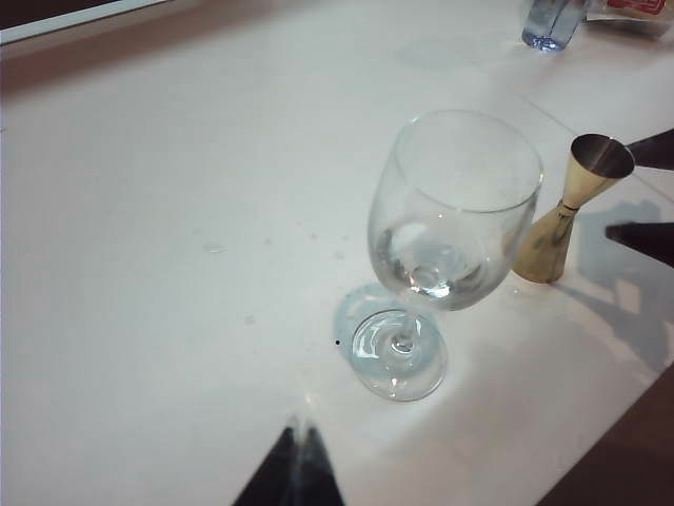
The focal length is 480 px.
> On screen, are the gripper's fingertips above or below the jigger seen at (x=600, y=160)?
Below.
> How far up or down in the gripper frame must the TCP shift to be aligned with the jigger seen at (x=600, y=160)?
Down by 2.7 cm.
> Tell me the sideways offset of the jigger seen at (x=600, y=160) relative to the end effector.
Right by 18.6 cm.
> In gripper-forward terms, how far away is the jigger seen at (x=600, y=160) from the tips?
26.5 cm.
